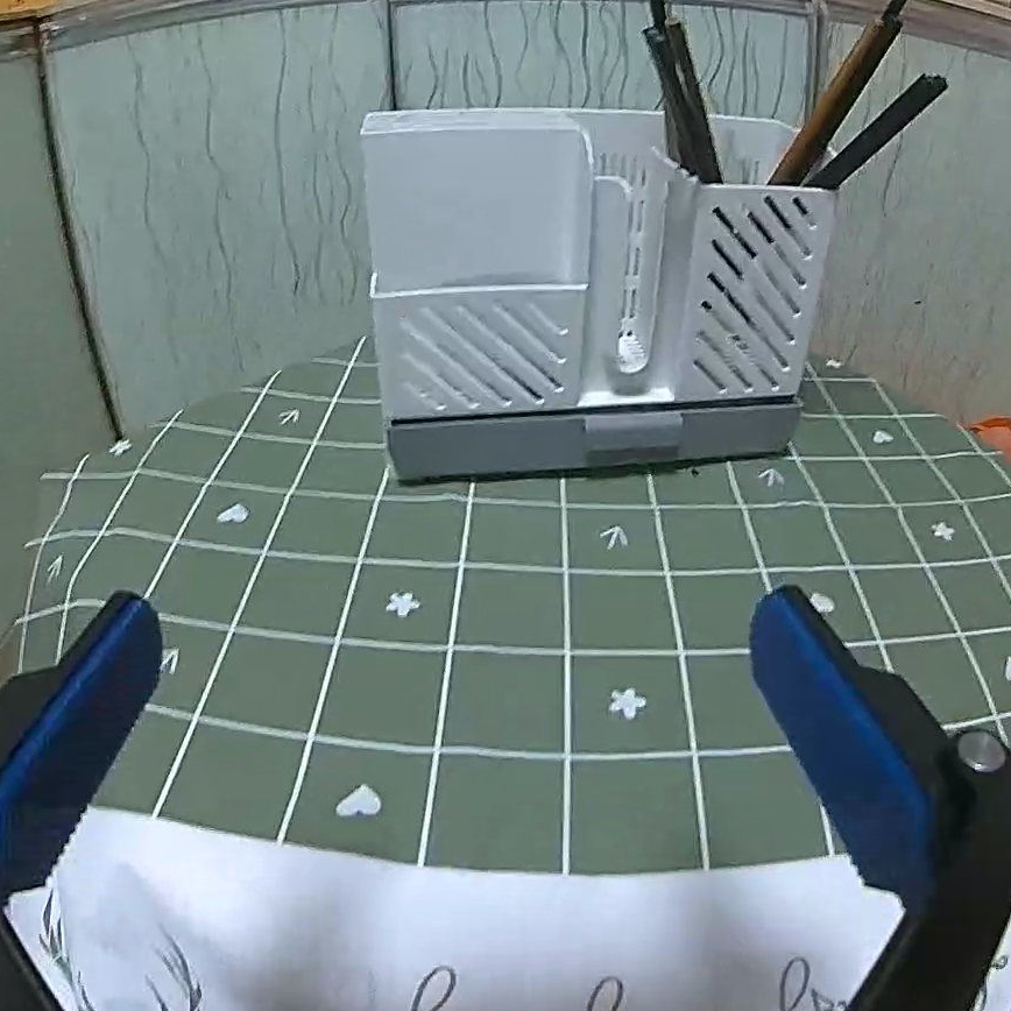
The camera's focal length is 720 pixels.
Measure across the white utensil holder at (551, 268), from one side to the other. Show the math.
Real size ≈ 19.4 cm
Edges: (595, 111), (611, 463)
Apparent size = √((611 − 595)² + (463 − 111)²) = 352 px
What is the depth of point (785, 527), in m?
0.34
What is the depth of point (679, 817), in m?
0.21
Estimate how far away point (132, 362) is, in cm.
92.2
